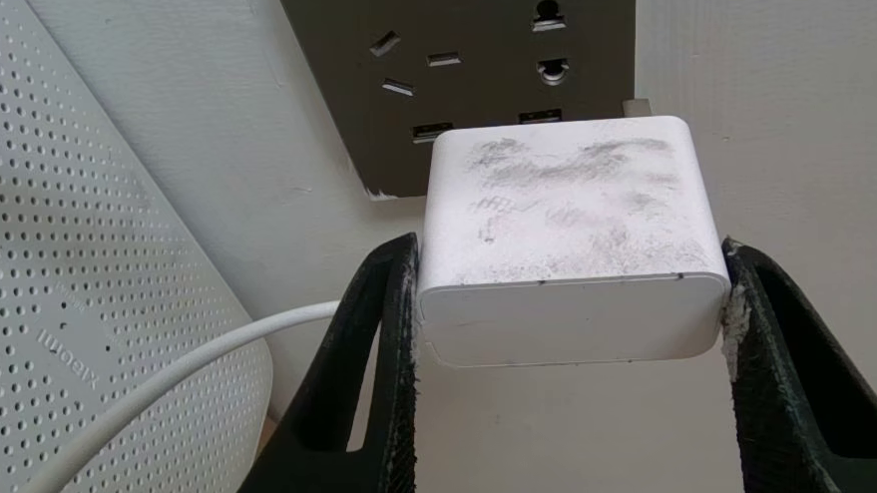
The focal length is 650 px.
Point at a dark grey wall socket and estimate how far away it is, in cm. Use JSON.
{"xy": [466, 20], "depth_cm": 15.0}
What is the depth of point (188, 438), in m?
0.215
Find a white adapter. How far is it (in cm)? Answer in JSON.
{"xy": [573, 264], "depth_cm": 11.7}
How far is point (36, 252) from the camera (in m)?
0.162
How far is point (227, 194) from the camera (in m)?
0.202
